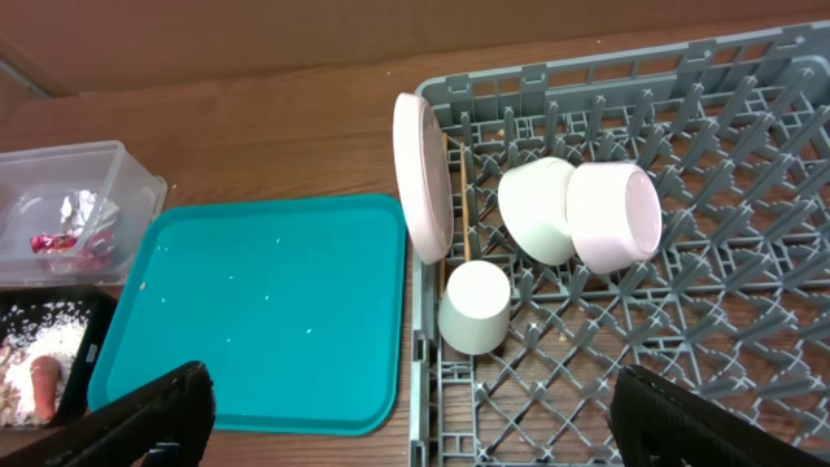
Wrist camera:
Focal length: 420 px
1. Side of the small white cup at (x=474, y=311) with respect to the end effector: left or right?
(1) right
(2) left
(1) right
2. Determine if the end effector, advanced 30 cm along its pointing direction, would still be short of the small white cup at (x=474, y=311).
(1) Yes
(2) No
(2) No
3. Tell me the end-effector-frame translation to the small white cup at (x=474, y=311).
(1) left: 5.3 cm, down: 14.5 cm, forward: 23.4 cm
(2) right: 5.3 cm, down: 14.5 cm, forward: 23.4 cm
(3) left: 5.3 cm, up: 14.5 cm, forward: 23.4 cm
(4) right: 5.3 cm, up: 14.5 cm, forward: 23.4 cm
(2) right: 5.3 cm, down: 14.5 cm, forward: 23.4 cm
